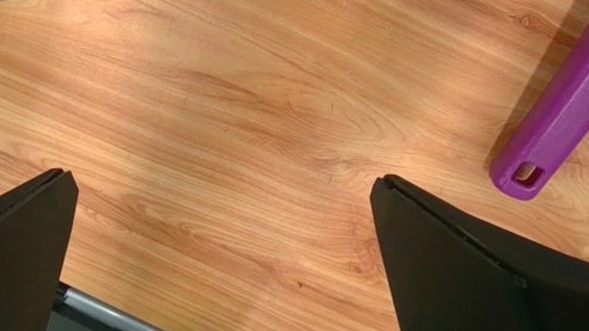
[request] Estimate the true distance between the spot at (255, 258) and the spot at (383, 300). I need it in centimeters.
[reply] roughly 7.9 cm
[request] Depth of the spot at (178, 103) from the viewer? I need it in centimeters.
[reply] Estimated at 28.5 cm.
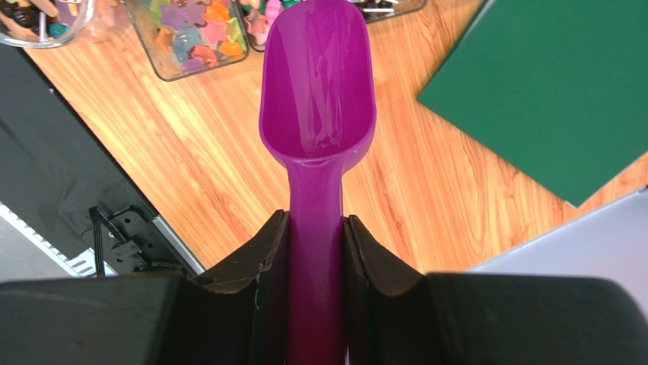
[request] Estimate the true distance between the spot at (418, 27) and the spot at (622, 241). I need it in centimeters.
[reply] roughly 50.2 cm
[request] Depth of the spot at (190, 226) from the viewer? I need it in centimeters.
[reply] Estimated at 39.7 cm.
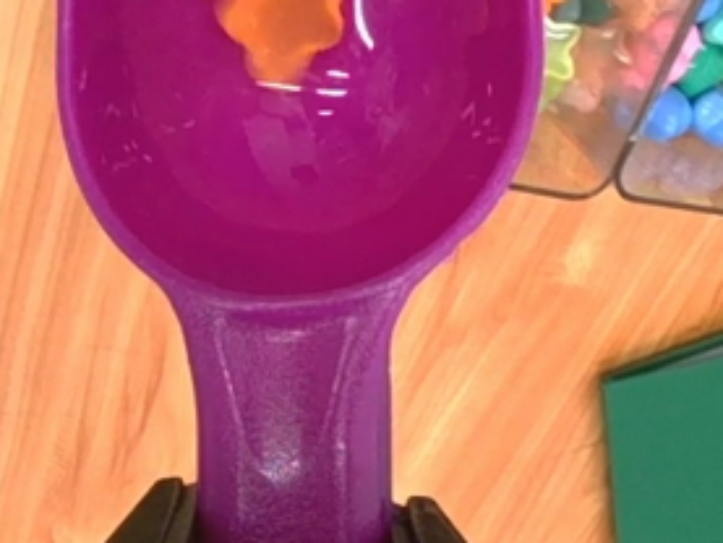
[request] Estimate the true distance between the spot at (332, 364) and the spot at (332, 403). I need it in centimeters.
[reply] roughly 0.4 cm
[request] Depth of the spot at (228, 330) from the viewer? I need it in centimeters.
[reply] Estimated at 11.5 cm.
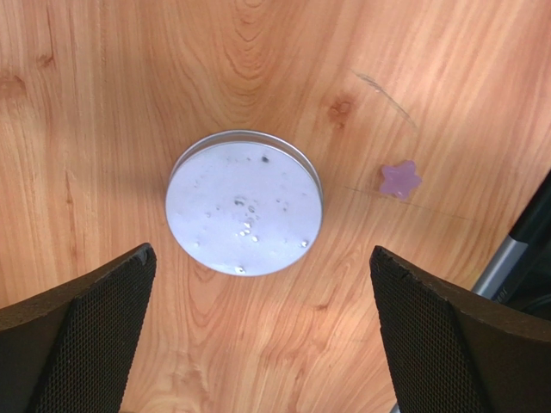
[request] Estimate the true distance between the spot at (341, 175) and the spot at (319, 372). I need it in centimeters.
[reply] roughly 16.5 cm
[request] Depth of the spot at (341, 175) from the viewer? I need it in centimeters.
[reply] Estimated at 20.0 cm.
